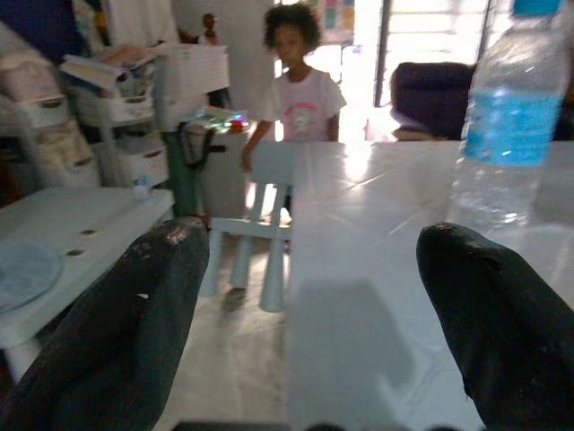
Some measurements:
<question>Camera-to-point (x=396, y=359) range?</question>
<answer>About 22.5 cm.</answer>
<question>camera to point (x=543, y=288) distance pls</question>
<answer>6.6 cm or so.</answer>
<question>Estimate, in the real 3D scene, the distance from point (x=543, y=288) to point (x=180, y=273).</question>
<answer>My estimate is 7.1 cm.</answer>
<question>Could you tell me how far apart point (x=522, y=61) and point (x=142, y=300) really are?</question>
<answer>30.7 cm or so.</answer>
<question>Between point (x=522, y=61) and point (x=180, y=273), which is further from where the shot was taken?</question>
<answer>Point (x=522, y=61) is farther.</answer>
